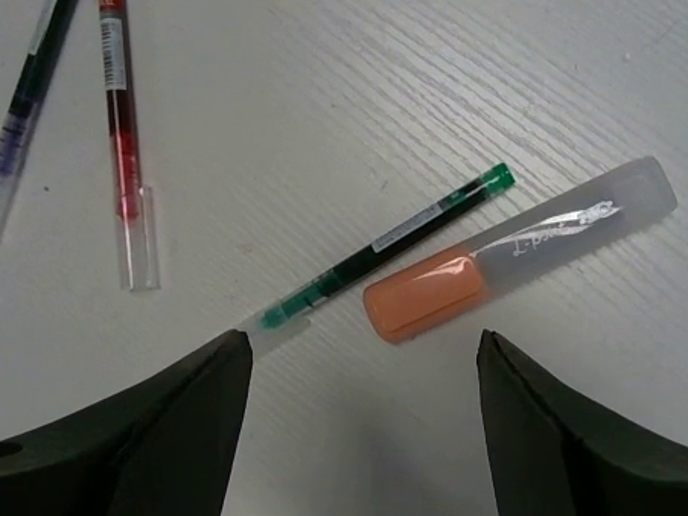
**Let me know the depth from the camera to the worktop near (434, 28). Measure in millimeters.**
about 231 millimeters

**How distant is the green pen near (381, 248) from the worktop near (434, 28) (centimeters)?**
about 8.8 centimeters

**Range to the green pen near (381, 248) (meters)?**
about 0.229 meters

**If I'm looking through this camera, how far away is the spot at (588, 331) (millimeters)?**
about 216 millimeters

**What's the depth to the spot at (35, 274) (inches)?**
about 10.8 inches

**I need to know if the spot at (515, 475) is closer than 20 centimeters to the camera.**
yes

